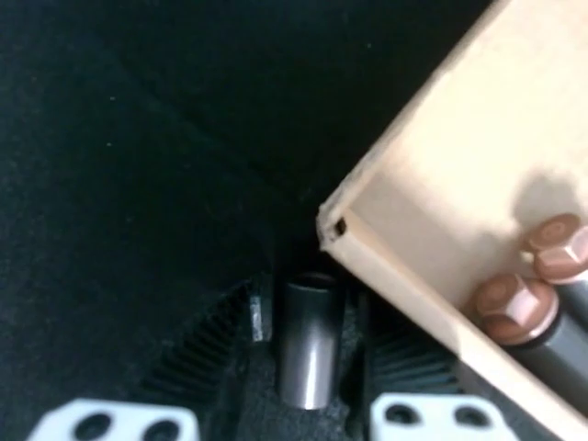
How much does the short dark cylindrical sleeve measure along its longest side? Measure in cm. 3.7
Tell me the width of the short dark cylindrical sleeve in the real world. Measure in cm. 1.6
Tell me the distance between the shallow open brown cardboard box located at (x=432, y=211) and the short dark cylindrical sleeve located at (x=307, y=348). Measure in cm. 5.3
